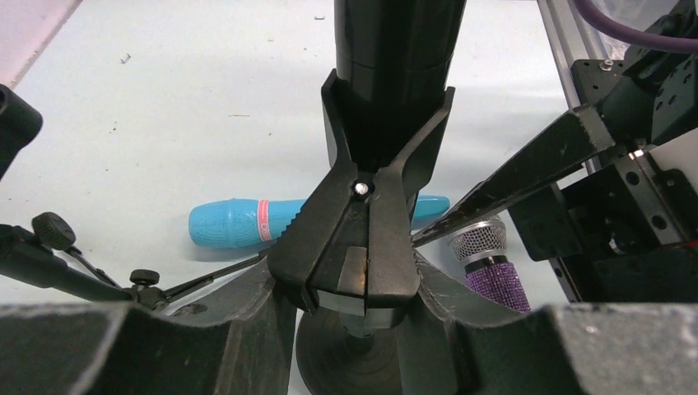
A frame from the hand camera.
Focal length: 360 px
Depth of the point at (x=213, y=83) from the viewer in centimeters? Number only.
45.1
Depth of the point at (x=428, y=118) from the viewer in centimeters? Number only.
11.3
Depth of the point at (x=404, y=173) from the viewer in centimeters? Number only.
10.7
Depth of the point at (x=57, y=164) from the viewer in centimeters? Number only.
39.5
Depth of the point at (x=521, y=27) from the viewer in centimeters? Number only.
48.5
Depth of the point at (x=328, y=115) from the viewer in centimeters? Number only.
11.1
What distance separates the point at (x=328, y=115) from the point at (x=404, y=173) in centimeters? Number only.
3.0
